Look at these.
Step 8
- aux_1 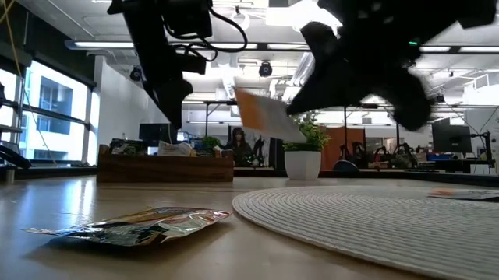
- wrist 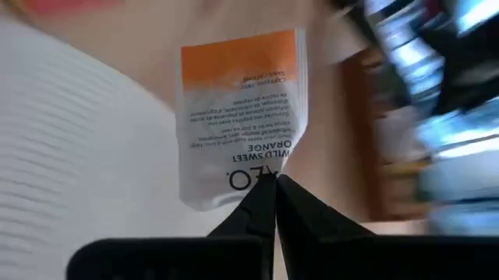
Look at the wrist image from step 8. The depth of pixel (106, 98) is 15.8 cm.
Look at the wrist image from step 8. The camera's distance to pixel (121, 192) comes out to 14.9 cm.
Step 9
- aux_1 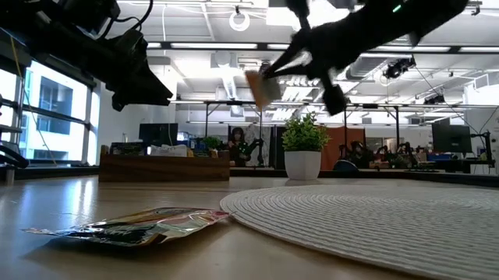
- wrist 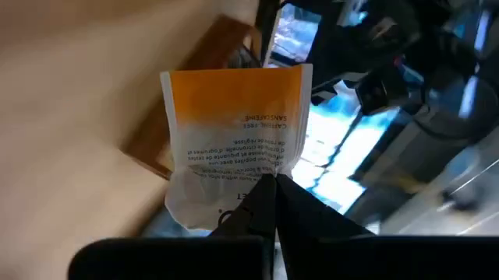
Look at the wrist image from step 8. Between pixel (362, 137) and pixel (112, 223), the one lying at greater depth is pixel (362, 137).
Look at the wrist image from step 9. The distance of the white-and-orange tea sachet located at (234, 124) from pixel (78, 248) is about 28.8 cm.
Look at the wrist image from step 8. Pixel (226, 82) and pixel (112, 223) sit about 10.3 cm from each other.
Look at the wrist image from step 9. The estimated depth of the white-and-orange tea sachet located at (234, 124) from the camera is 11.9 cm.
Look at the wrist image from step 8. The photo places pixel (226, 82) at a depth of 11.6 cm.
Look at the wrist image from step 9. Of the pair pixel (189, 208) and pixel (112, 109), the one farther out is pixel (112, 109).
